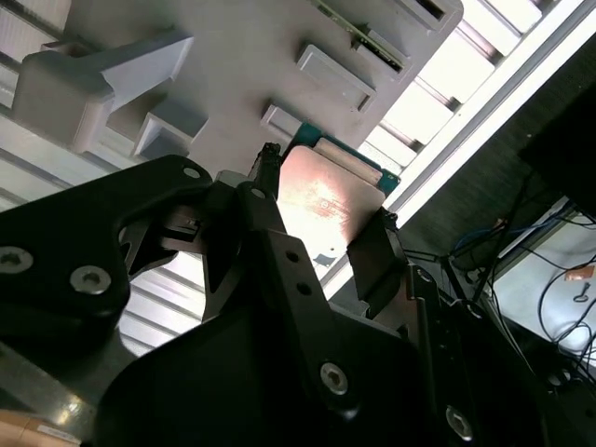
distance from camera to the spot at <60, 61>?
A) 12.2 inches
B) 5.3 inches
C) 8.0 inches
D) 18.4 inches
B)

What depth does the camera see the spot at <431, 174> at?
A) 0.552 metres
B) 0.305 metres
B)

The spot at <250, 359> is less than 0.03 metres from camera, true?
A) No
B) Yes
A)

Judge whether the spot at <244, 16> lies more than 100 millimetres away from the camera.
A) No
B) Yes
B)

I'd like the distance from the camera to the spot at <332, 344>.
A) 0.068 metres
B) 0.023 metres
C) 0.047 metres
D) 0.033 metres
A)

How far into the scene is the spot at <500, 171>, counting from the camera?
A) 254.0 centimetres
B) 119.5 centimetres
B)

